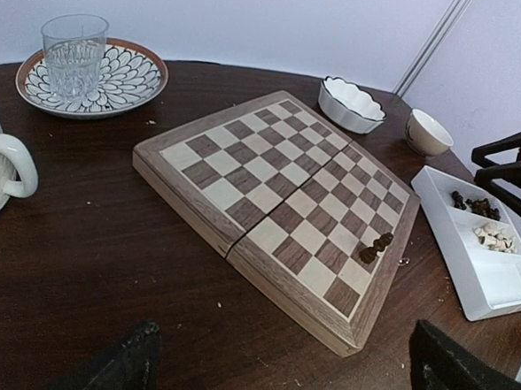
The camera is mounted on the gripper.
Operator: To aim at the plate at (134, 80), where should the TCP go, across and up or down? Tell me briefly.
Robot: That's 8.4 inches left and 2.8 inches up.
Operator: What direction, left or right, puts the gripper in line with the board at (276, 204)? Tell me briefly.
Robot: Left, judging by the image.
Operator: Is the gripper going to be short of the plate at (134, 80) even after moving 30 inches in the direction it points? (yes/no)
Robot: no
Operator: How much reach is still needed along the approach axis to get level with the board at (276, 204)? Tell me briefly.
Robot: 7.9 inches in the pointing direction.
